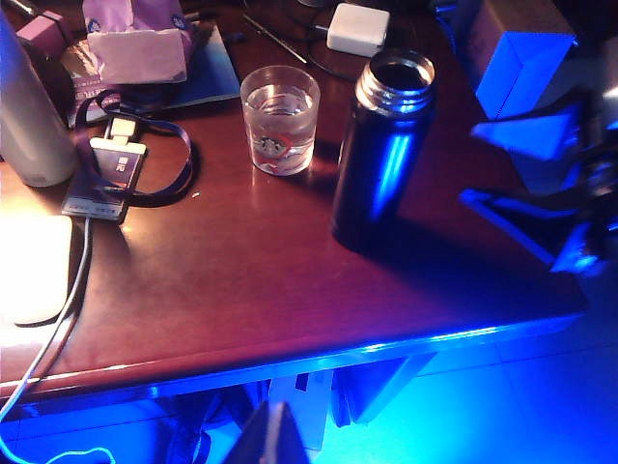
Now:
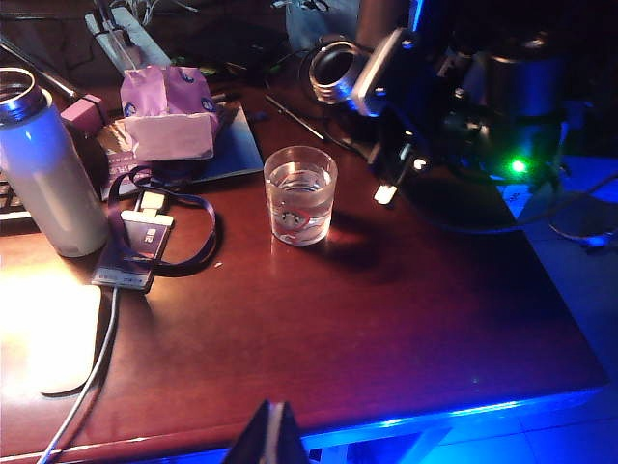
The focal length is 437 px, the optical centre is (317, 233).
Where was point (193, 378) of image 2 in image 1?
[172, 308]
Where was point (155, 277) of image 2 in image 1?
[129, 208]
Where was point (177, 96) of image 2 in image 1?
[145, 11]
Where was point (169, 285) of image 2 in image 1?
[144, 216]
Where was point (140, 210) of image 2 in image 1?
[110, 137]
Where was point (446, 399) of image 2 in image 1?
[427, 325]
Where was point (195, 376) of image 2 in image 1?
[174, 306]
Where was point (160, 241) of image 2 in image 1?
[133, 170]
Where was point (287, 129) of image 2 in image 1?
[266, 51]
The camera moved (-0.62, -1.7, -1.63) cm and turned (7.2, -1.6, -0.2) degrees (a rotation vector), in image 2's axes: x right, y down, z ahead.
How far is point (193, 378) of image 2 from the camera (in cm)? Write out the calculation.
Same point in image 1: (172, 308)
Lens distortion: small
With the camera's turn undone = (172, 308) rotated by (-7.2, 1.6, 0.2) degrees = (181, 365)
Disparity in y = 365 - 378 = -13 px
Pixels from centre = 365 - 233 = 132 px
Depth = (focal length * move down - pixels from centre * move ahead) / disparity = (437 * (-1.7) - 132 * (-1.63)) / (-13) = (-742.9 - (-215.16)) / (-13) = -527.74 / (-13) = 40.6 cm
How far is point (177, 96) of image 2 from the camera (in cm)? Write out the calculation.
Same point in image 1: (145, 11)
Lens distortion: small
With the camera's turn undone = (145, 11) rotated by (-7.2, 1.6, 0.2) degrees = (168, 78)
Disparity in y = 78 - 96 = -18 px
Pixels from centre = 78 - 233 = -155 px
Depth = (focal length * move down - pixels from centre * move ahead) / disparity = (437 * (-1.7) - (-155) * (-1.63)) / (-18) = (-742.9 - 252.65) / (-18) = -995.55 / (-18) = 55.3 cm
